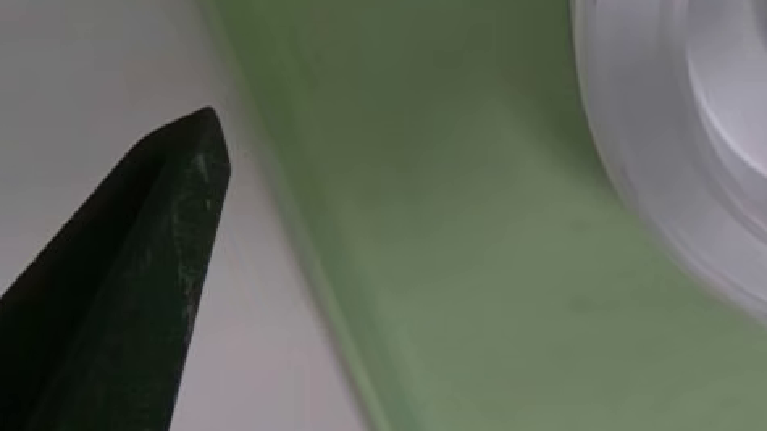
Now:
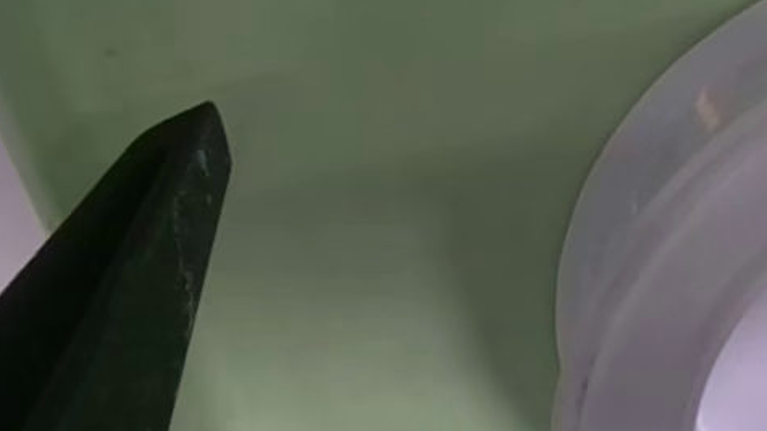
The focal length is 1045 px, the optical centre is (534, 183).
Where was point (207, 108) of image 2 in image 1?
on the gripper
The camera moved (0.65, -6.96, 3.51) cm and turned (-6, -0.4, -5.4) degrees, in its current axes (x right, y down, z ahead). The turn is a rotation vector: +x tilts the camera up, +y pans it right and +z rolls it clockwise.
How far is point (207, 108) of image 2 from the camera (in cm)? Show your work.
In image 1: it moves with the camera, so can't triangulate
Estimated depth ≈ 12.4 cm
